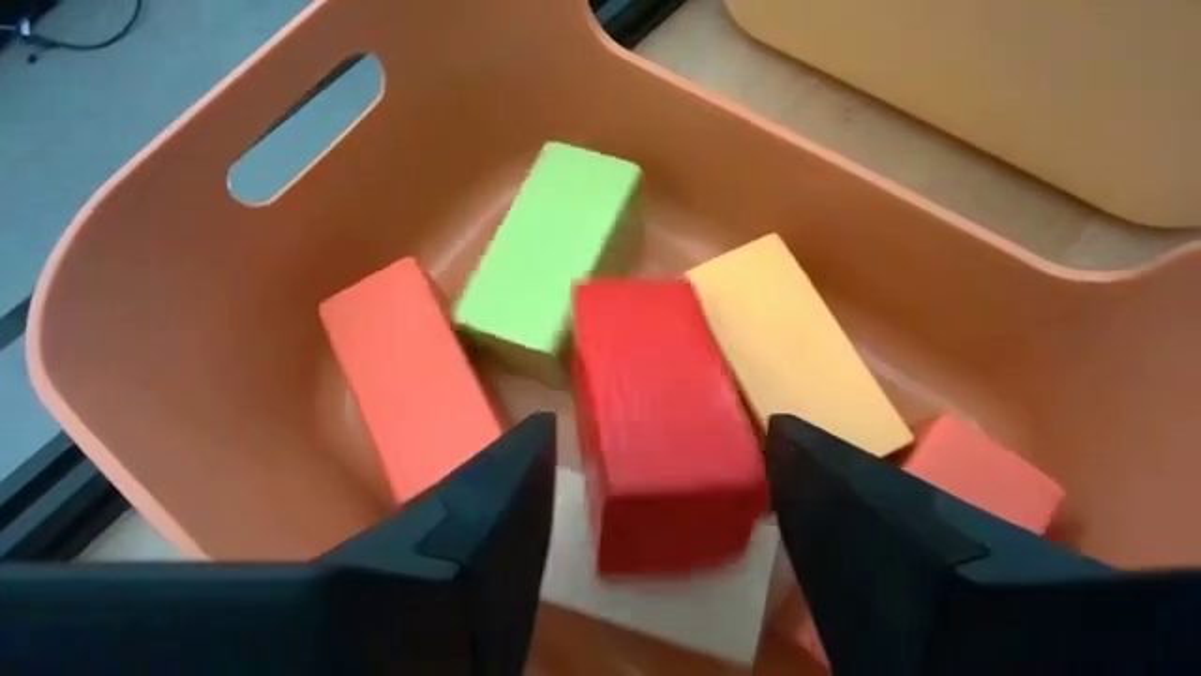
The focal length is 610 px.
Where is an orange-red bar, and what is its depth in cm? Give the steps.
Location: (404, 374)
Endpoints: (359, 403), (461, 347)
Apparent span = √((461 - 359)² + (403 - 347)²) = 116 px
True span ≈ 2.8 cm
Depth = focal length × true span / apparent span = 610 × 2.8 / 116 = 14.7 cm
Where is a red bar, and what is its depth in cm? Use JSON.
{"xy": [661, 423], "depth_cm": 10.8}
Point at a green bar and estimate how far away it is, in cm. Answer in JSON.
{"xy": [548, 248], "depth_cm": 15.7}
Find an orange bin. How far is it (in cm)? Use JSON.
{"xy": [226, 301], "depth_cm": 14.1}
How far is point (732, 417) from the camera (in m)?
0.109
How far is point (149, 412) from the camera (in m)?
0.111
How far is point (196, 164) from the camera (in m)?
0.126
